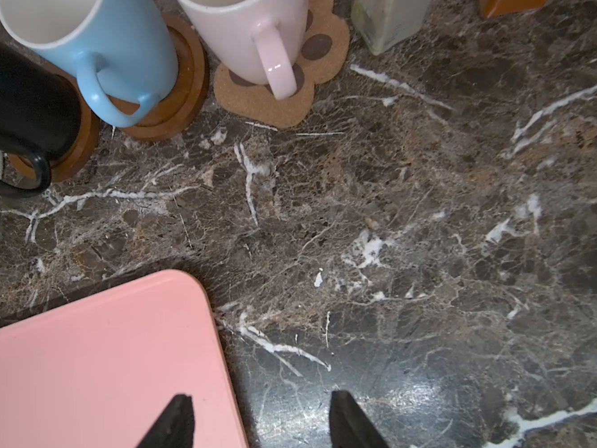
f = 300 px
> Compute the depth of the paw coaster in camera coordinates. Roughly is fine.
The distance between the lens and the paw coaster is 0.26 metres.
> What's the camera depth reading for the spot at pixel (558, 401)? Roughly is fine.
From the lens, the spot at pixel (558, 401) is about 0.23 metres away.
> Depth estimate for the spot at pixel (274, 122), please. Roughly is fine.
From where the picture was taken, the spot at pixel (274, 122) is about 0.26 metres away.
